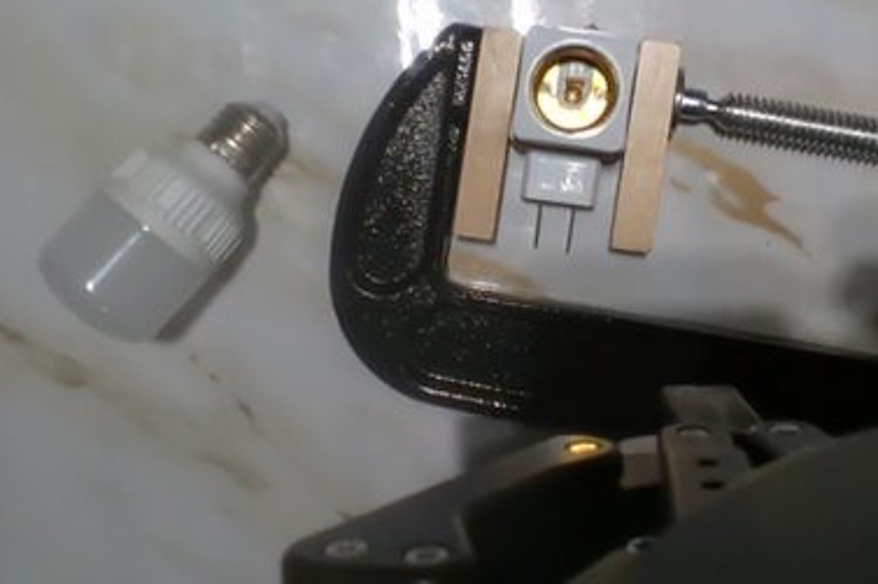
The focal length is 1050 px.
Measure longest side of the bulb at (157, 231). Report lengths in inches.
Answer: Probably 4 in.
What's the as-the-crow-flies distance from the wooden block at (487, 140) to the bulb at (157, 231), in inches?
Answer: Around 5 in, point to point.
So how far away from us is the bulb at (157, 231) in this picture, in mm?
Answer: 347 mm, roughly.
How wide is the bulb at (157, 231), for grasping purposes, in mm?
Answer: It's about 46 mm across.
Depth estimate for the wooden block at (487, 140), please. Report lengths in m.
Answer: It's 0.37 m away.
